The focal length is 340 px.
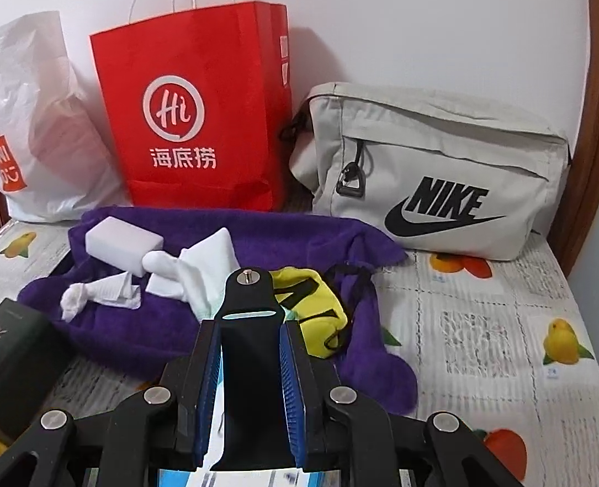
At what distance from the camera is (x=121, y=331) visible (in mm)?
285

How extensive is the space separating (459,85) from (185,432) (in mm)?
506

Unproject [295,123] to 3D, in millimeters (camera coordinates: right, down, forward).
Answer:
(-2, -159, 437)

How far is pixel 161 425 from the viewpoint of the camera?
0.065m

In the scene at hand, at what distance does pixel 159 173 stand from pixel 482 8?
51.2 centimetres

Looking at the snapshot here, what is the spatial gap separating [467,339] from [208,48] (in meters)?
0.398

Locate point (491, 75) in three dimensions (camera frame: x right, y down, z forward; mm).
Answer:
(286, -236, 390)

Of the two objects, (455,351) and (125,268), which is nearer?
(455,351)

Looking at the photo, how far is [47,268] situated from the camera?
36.0 cm

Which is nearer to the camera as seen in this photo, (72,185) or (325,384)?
(325,384)

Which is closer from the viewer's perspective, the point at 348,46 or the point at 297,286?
the point at 297,286

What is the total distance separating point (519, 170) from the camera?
0.329 meters

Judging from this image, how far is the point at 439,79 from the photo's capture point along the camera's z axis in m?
0.411

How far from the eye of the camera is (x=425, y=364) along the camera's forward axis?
27.5 cm

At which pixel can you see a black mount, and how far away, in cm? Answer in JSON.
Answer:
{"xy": [250, 365], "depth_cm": 11.1}

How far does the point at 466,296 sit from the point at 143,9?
1.922ft

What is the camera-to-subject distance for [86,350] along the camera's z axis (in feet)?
0.803

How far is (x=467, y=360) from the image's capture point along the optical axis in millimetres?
274
